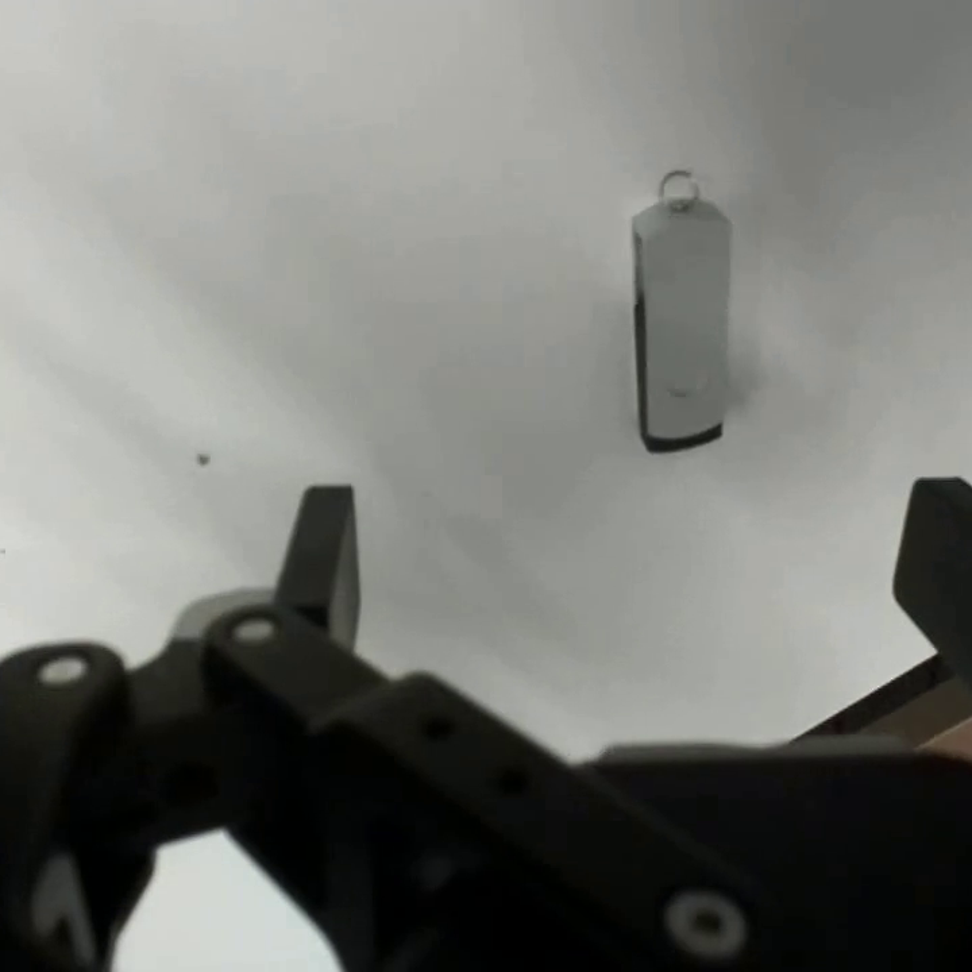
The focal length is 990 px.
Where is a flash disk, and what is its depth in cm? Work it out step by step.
Position in the image: (682, 324)
Opposite edges: (633, 311), (728, 311)
Size in pixels = 728 - 633 = 95 px
Real size ≈ 2.1 cm
Depth = focal length · real size / size in pixels = 990 · 2.1 / 95 = 21.9 cm
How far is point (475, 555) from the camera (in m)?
0.25
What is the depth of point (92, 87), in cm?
17.7
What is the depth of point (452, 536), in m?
0.24
